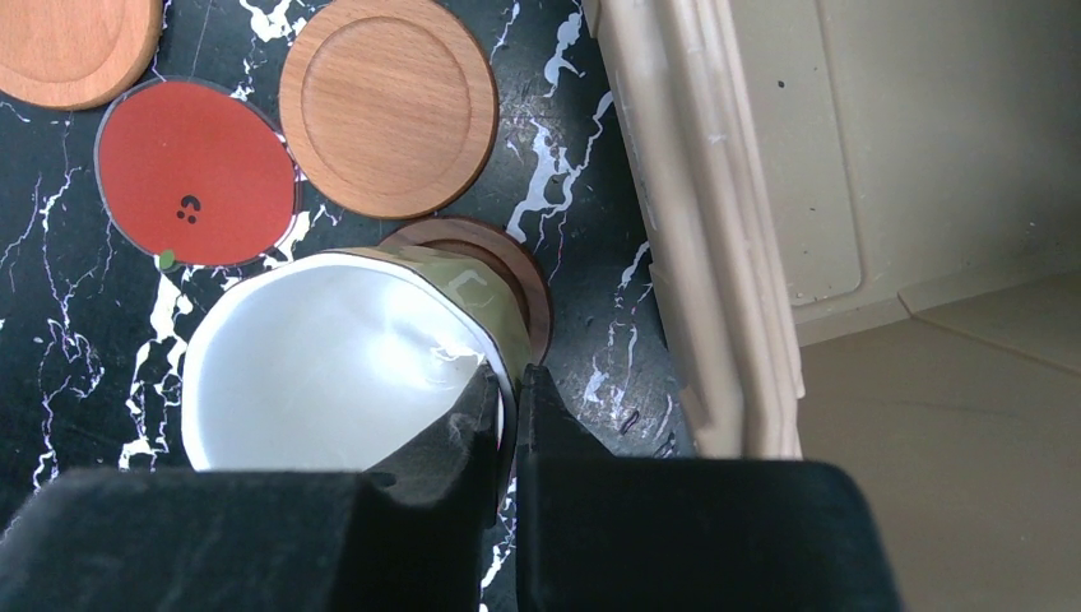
How much jaw opening does the red round coaster at column 196, row 175 require, in meters? Return JSON. Answer: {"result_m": 0.088}
Estimate how far from the lens the red round coaster at column 196, row 175 is. Measure in meters. Return JSON. Answer: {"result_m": 0.236}
